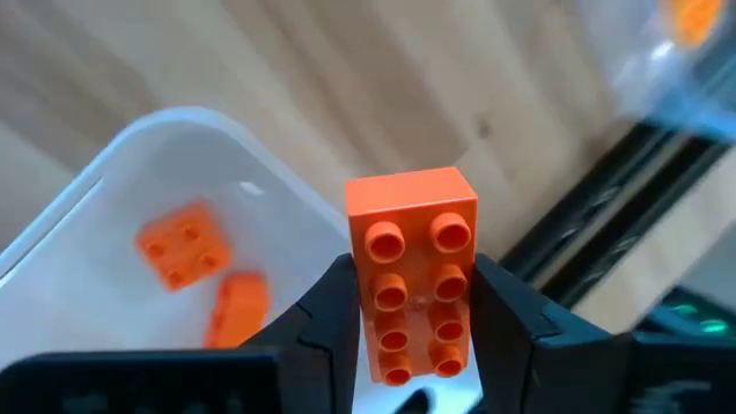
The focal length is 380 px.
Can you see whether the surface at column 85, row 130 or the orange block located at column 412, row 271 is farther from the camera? The surface at column 85, row 130.
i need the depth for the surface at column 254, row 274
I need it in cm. 21 centimetres.
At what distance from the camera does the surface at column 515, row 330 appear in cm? 6 centimetres.
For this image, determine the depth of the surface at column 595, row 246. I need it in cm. 29 centimetres.
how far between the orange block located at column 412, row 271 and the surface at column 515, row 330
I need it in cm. 4 centimetres.
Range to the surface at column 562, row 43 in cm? 24 centimetres.
